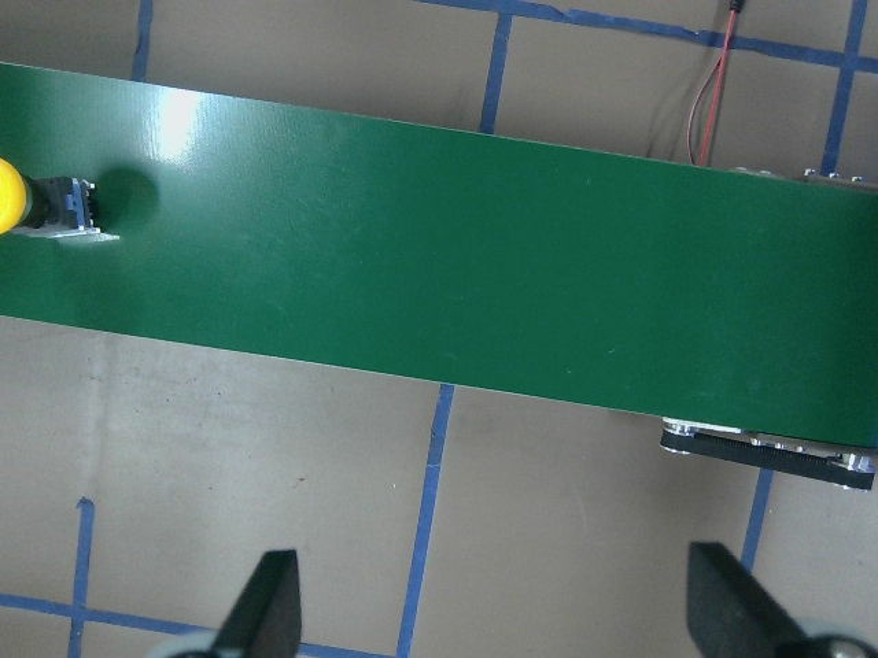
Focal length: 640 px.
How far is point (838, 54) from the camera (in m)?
0.43
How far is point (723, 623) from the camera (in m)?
0.12
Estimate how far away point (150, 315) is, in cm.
38.3
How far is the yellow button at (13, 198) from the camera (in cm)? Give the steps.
Actual size ≈ 3.0 cm
Edge pixels: (13, 167), (13, 226)
Size in the image = 226 - 167 = 59 px
Depth = focal length · actual size / size in the image = 640 · 3.0 / 59 = 32.5 cm
